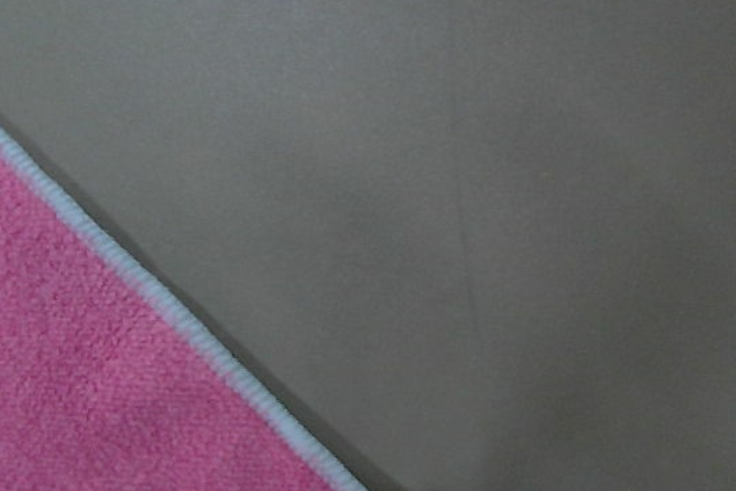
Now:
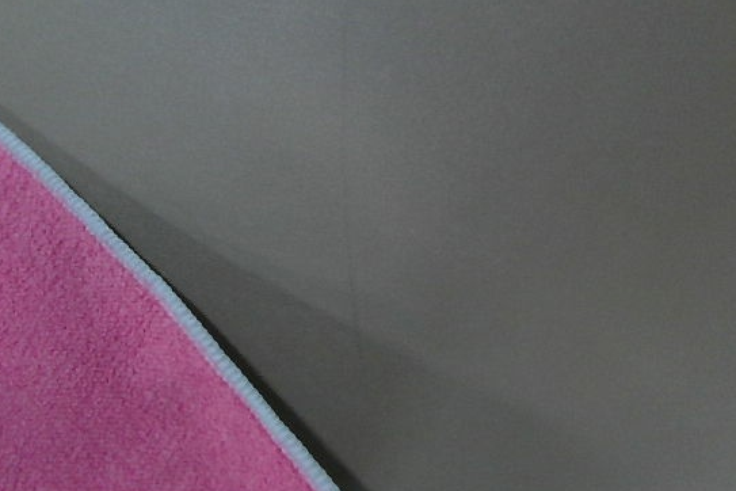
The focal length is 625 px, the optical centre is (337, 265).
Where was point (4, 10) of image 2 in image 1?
out of view
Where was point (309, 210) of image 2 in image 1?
[414, 156]
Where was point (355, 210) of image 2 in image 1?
[474, 155]
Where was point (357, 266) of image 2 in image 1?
[477, 225]
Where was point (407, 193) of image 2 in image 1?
[542, 130]
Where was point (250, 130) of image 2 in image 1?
[336, 58]
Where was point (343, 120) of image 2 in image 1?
[458, 40]
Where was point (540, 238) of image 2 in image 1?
[720, 182]
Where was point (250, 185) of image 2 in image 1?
[337, 126]
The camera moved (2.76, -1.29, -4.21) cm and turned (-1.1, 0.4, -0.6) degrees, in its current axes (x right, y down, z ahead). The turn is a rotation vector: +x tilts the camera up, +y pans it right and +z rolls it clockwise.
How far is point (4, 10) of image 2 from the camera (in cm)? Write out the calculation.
Same point in image 1: out of view, so can't triangulate
Depth ≈ 21.7 cm
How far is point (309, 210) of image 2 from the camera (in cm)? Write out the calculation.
Same point in image 1: (414, 156)
Lens distortion: small
With the camera's turn undone = (414, 156) rotated by (1.1, -0.4, 0.6) degrees = (411, 144)
Parallax in x = 411 - 309 = 102 px
Pixels from centre = 411 - 337 = 74 px
Depth = (focal length × move right - pixels from centre × move ahead) / parallax = (625 × 2.76 - 74 × (-4.21)) / 102 = (1725 - (-311.54)) / 102 = 2036.54 / 102 = 20.0 cm
